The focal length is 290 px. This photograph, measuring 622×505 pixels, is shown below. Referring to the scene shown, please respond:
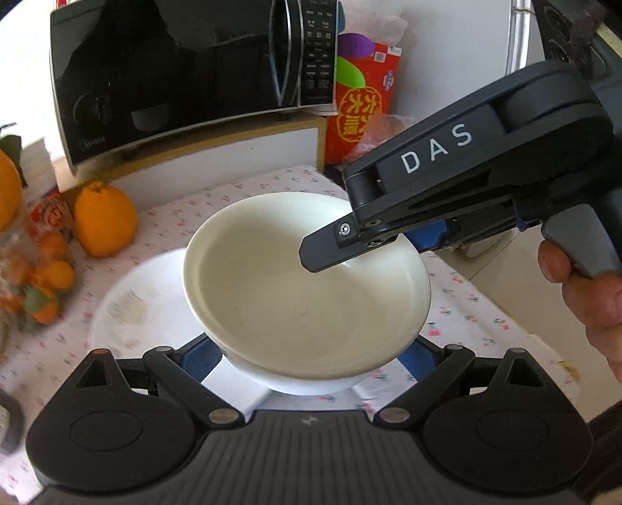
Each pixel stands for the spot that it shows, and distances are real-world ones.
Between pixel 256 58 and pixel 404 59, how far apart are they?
55.7 cm

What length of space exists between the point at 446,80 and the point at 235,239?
790 millimetres

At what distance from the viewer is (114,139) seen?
0.303 metres

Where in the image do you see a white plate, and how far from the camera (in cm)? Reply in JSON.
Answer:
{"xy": [136, 303], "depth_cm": 23.4}

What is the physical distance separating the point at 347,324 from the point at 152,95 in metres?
0.385

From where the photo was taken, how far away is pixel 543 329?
681mm

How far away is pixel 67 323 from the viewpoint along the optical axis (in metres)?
0.235

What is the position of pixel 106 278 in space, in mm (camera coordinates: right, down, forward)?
(-248, 18, 294)

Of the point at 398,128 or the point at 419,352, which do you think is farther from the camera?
the point at 398,128

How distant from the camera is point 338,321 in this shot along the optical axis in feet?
0.465

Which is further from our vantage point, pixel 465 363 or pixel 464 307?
pixel 464 307

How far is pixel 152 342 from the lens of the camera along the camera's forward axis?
0.710ft

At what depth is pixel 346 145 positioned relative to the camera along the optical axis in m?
0.735

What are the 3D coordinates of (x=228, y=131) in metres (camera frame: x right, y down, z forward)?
(-0.141, -0.234, 0.459)

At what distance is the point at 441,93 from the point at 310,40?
1.552ft

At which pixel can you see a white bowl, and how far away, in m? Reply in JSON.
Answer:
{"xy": [306, 279], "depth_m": 0.158}

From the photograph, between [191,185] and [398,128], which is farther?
[398,128]

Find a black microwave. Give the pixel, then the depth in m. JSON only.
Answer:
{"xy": [186, 69], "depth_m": 0.311}

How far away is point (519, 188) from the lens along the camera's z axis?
0.257 feet

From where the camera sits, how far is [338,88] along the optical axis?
0.601 meters
